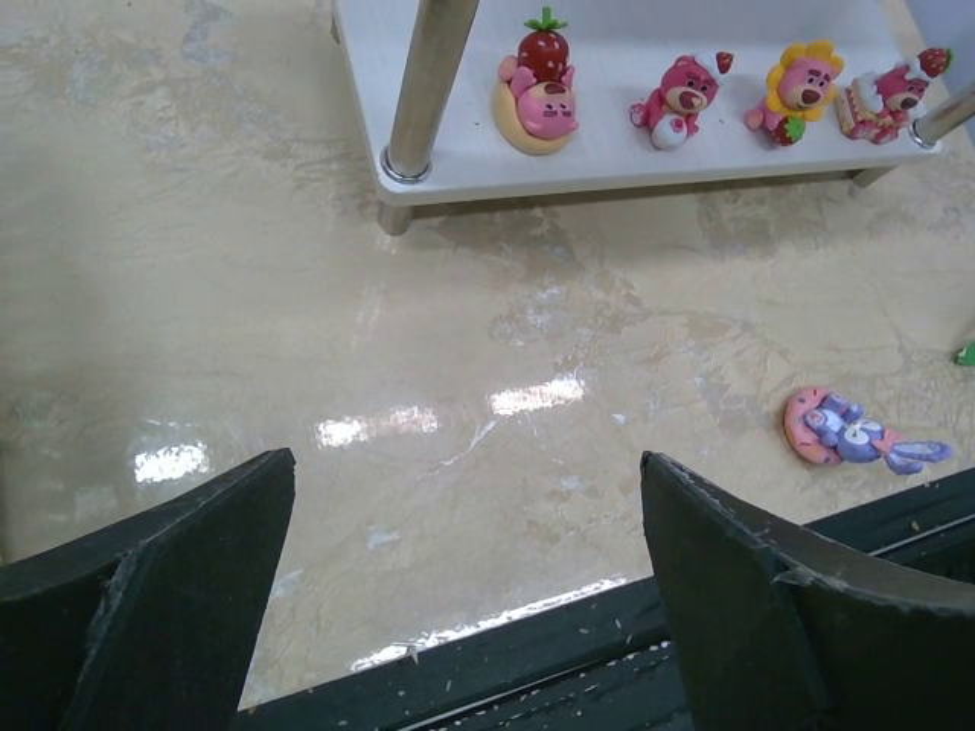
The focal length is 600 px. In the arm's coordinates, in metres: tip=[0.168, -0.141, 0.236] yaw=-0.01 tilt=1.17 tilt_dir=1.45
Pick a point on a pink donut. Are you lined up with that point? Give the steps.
Pink donut: at (803, 440)
Where the gripper would land if it went straight down: (379, 525)
Error right in the picture ≈ 0.309 m
Error up in the picture ≈ 0.067 m
Picture right, in the arm's axes = (cos(yaw), sin(yaw)) = (cos(-0.01), sin(-0.01)) = (1.000, -0.010)
Picture up, in the arm's axes = (-sin(yaw), cos(yaw)) = (0.010, 1.000)
Move = error right * picture right + error up * picture up = 0.309 * (1.000, -0.010) + 0.067 * (0.010, 1.000) = (0.310, 0.064) m
Target = tip + move = (0.168, -0.141) + (0.310, 0.064) = (0.478, -0.077) m
Distance to move = sqrt(0.310^2 + 0.064^2) = 0.317 m
Lined up (within 0.02 m)? 0.317 >= 0.02, so no
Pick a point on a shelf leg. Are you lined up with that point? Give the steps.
Shelf leg: at (393, 217)
Where the gripper would land if it went straight down: (379, 525)
Error right in the picture ≈ -0.006 m, ignoring height (the point only appears right of the landing spot because of the viewpoint)
Error up in the picture ≈ 0.198 m
Picture right, in the arm's axes = (cos(yaw), sin(yaw)) = (cos(-0.01), sin(-0.01)) = (1.000, -0.010)
Picture up, in the arm's axes = (-sin(yaw), cos(yaw)) = (0.010, 1.000)
Move = error right * picture right + error up * picture up = -0.006 * (1.000, -0.010) + 0.198 * (0.010, 1.000) = (-0.004, 0.198) m
Target = tip + move = (0.168, -0.141) + (-0.004, 0.198) = (0.164, 0.057) m
Distance to move = sqrt((-0.004)^2 + 0.198^2) = 0.198 m
Lined up (within 0.02 m)? 0.198 >= 0.02, so no
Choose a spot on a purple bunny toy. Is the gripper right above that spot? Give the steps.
Purple bunny toy: at (838, 422)
Where the gripper would land if it went straight down: (379, 525)
Error right in the picture ≈ 0.332 m
Error up in the picture ≈ 0.079 m
Picture right, in the arm's axes = (cos(yaw), sin(yaw)) = (cos(-0.01), sin(-0.01)) = (1.000, -0.010)
Picture up, in the arm's axes = (-sin(yaw), cos(yaw)) = (0.010, 1.000)
Move = error right * picture right + error up * picture up = 0.332 * (1.000, -0.010) + 0.079 * (0.010, 1.000) = (0.333, 0.076) m
Target = tip + move = (0.168, -0.141) + (0.333, 0.076) = (0.501, -0.065) m
Distance to move = sqrt(0.333^2 + 0.076^2) = 0.342 m
Lined up (within 0.02 m)? 0.342 >= 0.02, so no
